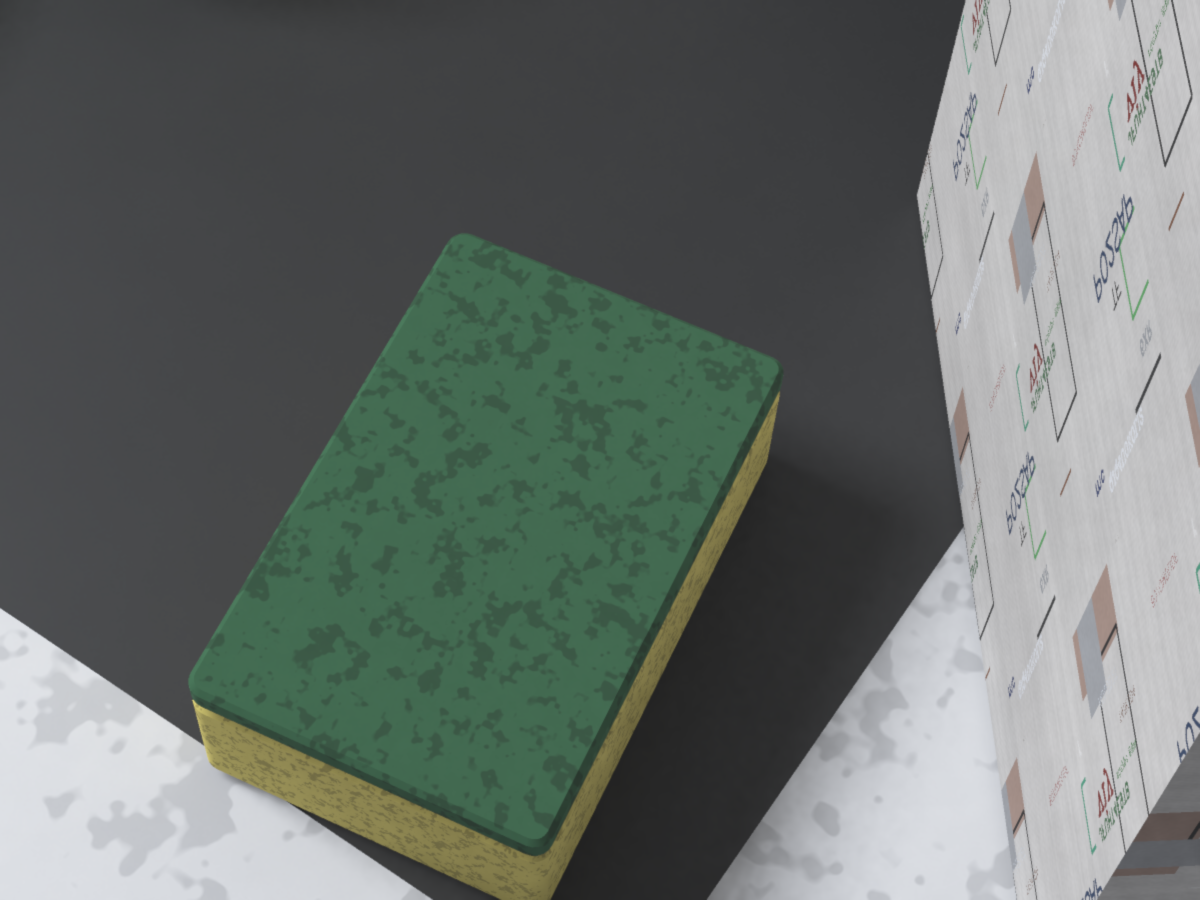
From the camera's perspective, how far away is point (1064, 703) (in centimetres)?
40.6

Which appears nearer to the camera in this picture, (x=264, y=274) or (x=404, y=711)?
(x=404, y=711)

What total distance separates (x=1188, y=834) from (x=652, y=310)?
0.481 feet

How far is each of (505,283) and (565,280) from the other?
0.036ft

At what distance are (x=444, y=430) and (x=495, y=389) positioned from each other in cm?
1.2

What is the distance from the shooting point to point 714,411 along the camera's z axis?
45.3 cm

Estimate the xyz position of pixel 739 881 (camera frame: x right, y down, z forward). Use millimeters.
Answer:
(24, 76, 447)

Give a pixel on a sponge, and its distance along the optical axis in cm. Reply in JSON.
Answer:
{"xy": [489, 569], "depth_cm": 43.6}

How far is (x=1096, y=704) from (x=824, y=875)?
0.264 ft

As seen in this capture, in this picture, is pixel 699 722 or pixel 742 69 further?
pixel 742 69

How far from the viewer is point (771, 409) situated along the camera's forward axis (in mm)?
463

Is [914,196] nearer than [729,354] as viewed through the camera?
No

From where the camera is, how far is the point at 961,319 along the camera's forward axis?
1.567 feet

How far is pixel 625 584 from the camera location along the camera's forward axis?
43.6cm

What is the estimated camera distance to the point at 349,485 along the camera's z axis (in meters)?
0.44

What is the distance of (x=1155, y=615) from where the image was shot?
1.154ft

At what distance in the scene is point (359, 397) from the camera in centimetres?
45.2

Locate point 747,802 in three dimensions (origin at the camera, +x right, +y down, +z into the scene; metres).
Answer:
(0.026, 0.063, 0.454)
